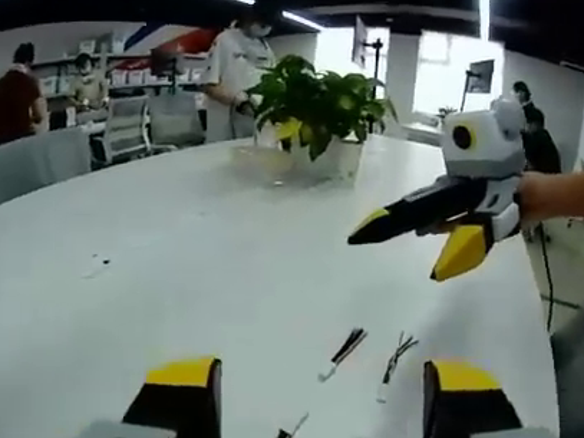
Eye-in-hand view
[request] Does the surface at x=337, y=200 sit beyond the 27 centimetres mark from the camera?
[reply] Yes.
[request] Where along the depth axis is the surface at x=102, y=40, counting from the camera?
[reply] The depth is 399.0 centimetres.
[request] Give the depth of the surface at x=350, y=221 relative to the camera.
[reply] I'd estimate 56.7 centimetres.
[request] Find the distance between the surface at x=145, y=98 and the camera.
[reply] It's about 248.2 centimetres away.
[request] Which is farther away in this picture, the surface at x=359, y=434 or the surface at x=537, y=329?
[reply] It would be the surface at x=537, y=329.
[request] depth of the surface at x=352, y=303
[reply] Around 34.4 centimetres.
